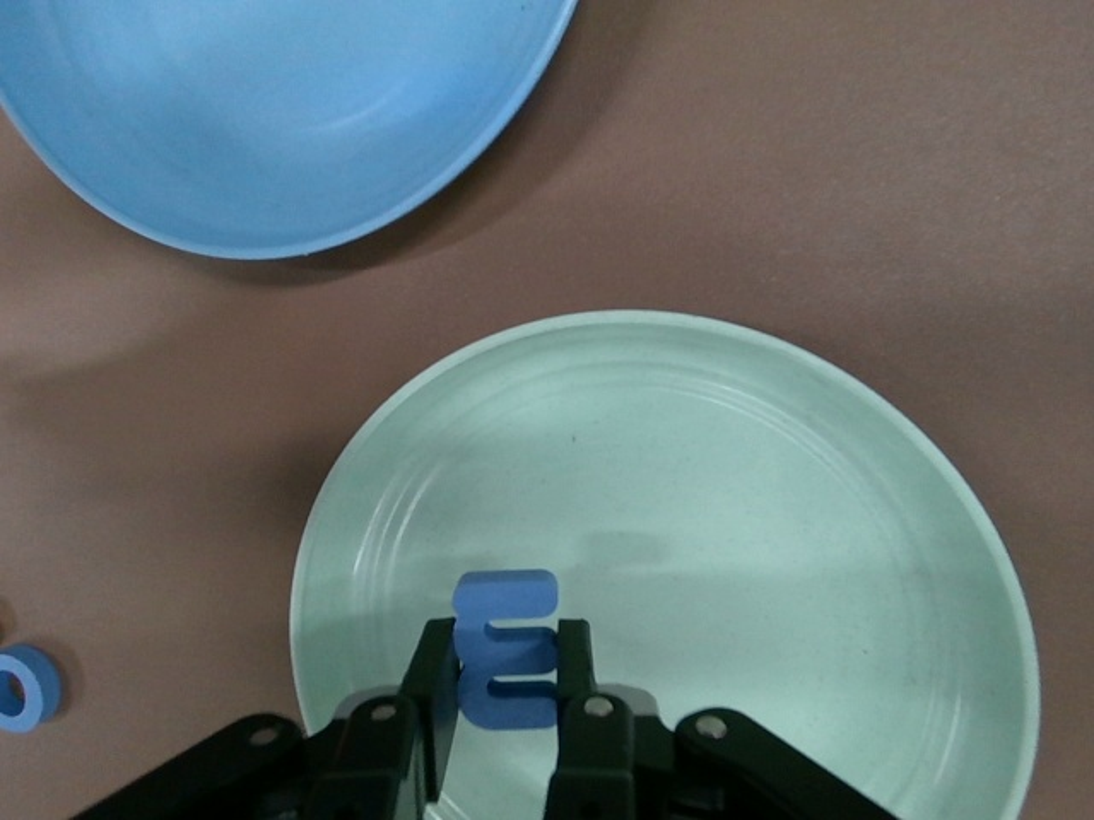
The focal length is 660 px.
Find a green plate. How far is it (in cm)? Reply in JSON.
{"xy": [773, 554], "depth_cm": 18.6}
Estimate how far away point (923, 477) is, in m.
0.17
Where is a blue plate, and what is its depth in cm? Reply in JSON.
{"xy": [245, 128], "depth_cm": 20.5}
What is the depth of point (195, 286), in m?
0.22
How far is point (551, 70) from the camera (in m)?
0.19
